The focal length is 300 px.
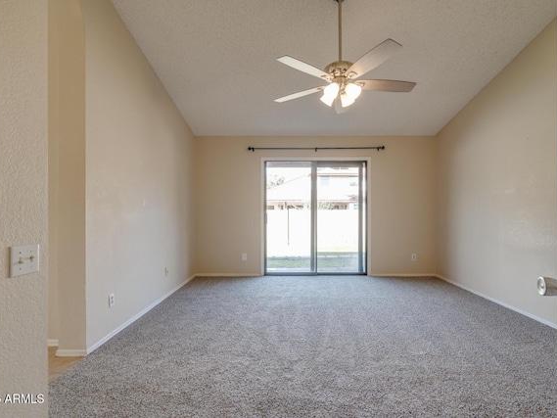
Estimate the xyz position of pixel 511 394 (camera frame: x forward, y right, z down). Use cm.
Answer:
(168, 135, 107)

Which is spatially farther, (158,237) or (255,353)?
(158,237)

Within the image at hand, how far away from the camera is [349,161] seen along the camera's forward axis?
5.01m

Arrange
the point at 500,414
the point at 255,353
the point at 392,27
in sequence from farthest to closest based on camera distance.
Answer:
the point at 392,27 → the point at 255,353 → the point at 500,414

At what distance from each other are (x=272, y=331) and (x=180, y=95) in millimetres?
3098

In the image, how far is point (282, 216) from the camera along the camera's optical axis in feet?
16.7

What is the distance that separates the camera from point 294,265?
5151mm

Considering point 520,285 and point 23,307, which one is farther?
point 520,285

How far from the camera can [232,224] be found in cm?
498

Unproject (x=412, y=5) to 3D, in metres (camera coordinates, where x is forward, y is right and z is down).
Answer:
(2.57, 1.17, -1.78)

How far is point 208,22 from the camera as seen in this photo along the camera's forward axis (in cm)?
277

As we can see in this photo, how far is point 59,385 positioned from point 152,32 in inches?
117

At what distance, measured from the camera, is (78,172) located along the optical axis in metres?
2.24

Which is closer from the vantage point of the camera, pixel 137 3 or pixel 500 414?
pixel 500 414

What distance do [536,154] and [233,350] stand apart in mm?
3344

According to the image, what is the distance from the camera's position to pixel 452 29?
2.81 metres

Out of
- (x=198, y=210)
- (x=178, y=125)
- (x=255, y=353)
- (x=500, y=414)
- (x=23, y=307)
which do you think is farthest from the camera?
(x=198, y=210)

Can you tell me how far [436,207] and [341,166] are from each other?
169 centimetres

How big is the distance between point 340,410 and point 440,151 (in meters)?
4.40

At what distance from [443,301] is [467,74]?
8.79 feet

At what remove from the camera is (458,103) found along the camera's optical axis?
3974mm

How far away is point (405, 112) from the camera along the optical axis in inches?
166

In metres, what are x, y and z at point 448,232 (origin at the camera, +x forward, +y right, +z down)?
(4.48, 2.61, 0.36)
